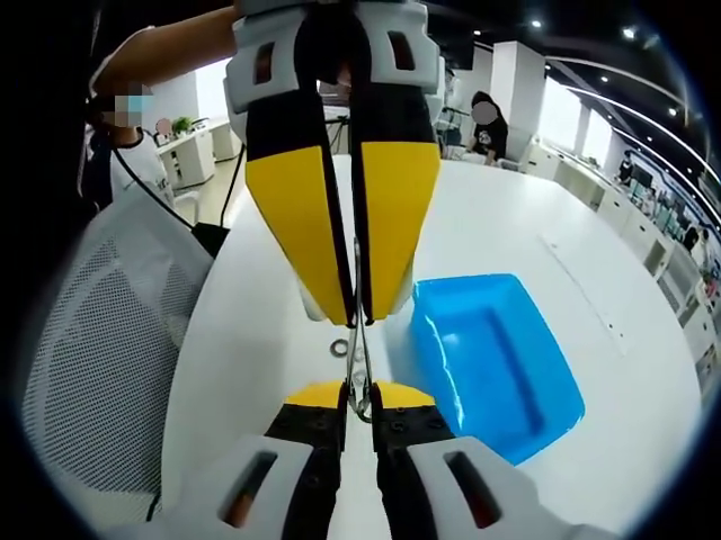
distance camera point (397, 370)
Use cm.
19.7 centimetres
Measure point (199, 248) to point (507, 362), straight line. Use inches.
15.8 inches
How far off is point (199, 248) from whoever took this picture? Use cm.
27.8 centimetres
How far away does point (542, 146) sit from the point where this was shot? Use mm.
2189 millimetres
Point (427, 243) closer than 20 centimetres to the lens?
No
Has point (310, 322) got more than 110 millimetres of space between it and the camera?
Yes
